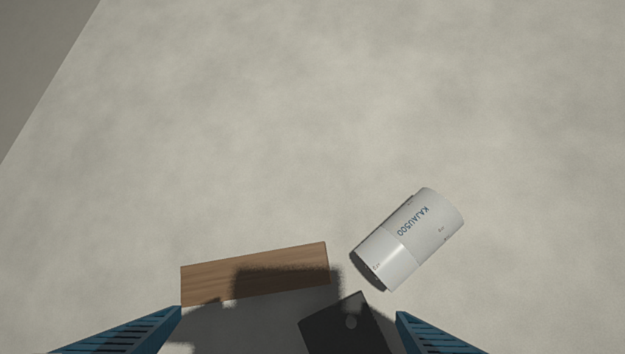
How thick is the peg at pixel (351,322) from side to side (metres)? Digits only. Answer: 0.006
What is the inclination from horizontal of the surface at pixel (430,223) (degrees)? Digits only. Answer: 6
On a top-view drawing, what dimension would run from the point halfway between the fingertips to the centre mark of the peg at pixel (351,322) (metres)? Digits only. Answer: 0.027
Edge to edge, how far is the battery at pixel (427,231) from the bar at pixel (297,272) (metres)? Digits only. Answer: 0.020
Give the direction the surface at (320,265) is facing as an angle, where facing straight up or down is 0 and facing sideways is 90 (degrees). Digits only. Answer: 0
